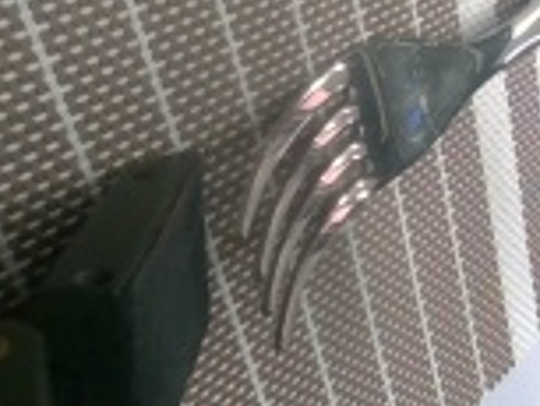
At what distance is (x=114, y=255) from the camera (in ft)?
0.227

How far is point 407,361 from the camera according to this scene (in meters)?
0.146

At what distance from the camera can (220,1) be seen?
3.93 inches

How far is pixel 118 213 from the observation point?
0.082 metres

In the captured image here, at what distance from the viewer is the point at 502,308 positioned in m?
0.165

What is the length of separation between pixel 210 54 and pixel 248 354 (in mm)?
46

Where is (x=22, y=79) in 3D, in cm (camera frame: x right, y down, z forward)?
(-2.7, -1.4, 8.6)

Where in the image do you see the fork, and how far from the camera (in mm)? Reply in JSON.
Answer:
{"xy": [358, 139], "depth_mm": 122}

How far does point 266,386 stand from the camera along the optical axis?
0.122m

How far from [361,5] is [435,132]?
2.8 centimetres

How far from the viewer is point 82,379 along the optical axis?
2.69 inches

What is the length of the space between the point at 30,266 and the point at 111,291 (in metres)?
0.031

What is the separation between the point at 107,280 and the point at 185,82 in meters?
0.040

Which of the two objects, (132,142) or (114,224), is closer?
(114,224)

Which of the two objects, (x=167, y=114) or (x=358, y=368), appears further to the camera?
(x=358, y=368)

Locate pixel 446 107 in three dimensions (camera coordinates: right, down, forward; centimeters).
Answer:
(3.1, -1.7, 13.2)

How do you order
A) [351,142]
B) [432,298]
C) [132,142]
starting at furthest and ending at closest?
1. [432,298]
2. [351,142]
3. [132,142]

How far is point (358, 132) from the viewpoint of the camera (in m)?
0.121
